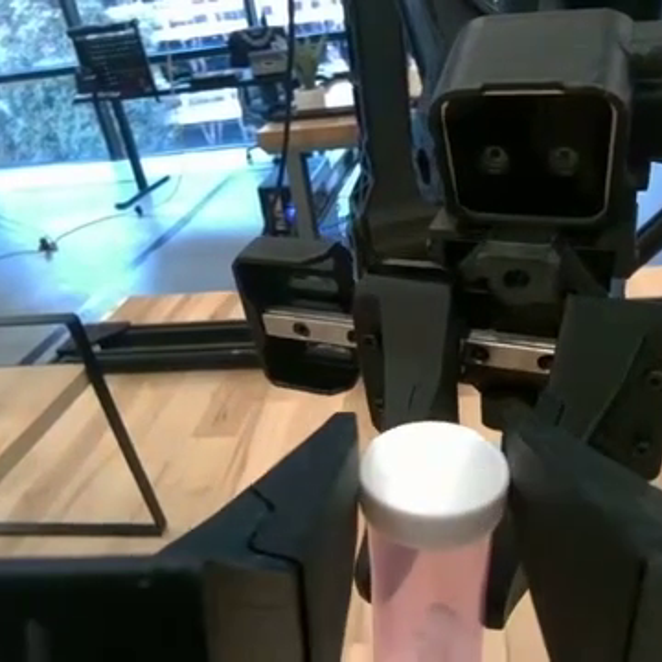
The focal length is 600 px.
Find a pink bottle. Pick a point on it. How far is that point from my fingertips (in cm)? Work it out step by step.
Where the fingertips would meet: pixel (429, 440), depth ≈ 11.0 cm
Pink bottle: pixel (434, 477), depth ≈ 10.2 cm
Forward = object depth − fingertip depth = 10.2 − 11.0 = -0.8 cm
Right of the fingertips ≈ 0.0 cm
Down from the fingertips ≈ 0.5 cm
Distance = √(forward² + right² + down²) = √((-0.8)² + 0.0² + 0.5²) = 0.9 cm
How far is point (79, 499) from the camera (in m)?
0.480
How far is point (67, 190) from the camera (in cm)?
441.1
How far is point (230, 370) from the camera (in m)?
0.627
